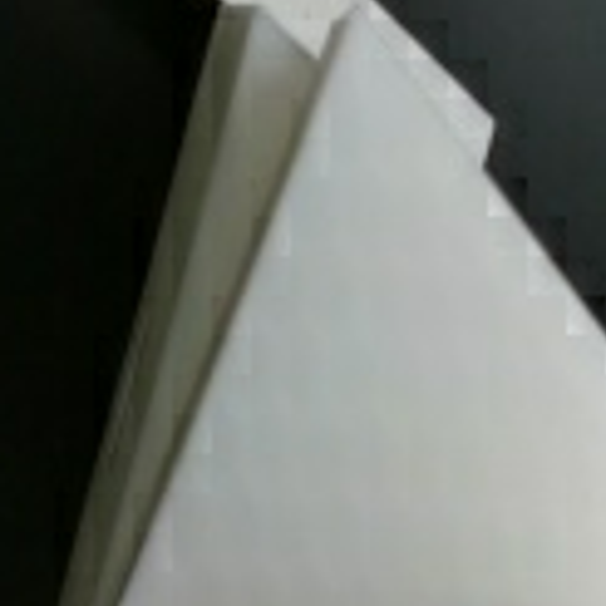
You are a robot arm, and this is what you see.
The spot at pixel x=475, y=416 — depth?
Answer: 100mm
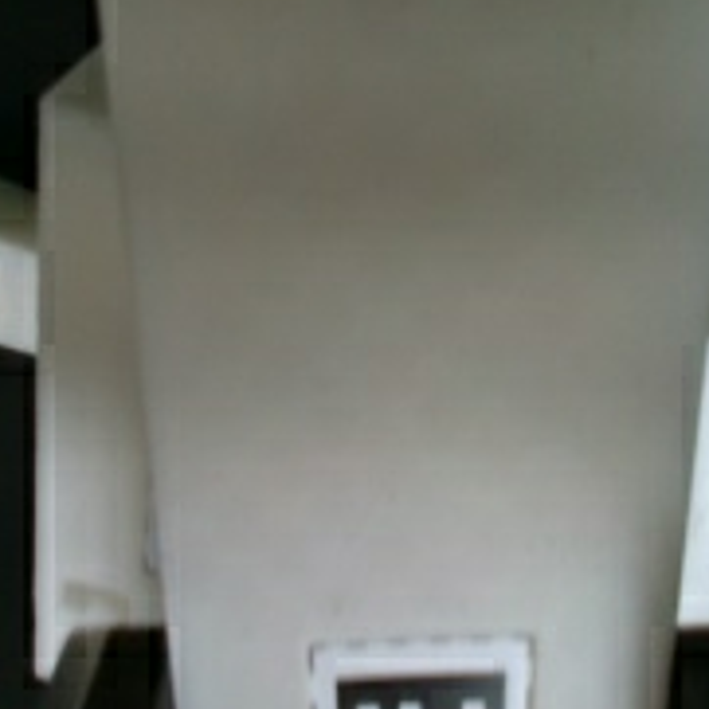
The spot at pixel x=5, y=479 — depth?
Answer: 243mm
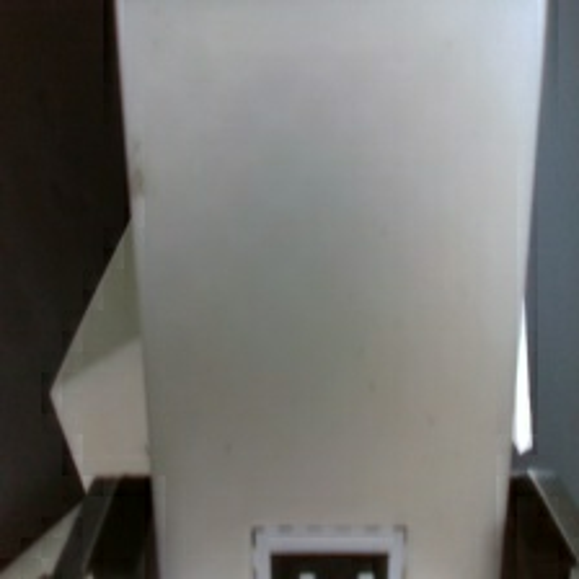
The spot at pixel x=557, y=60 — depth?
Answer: 236mm
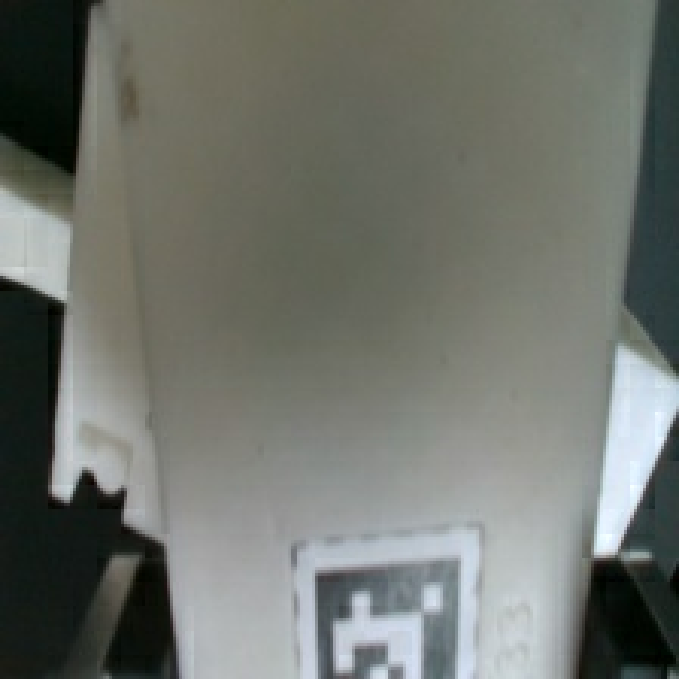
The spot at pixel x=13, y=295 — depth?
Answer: 223mm
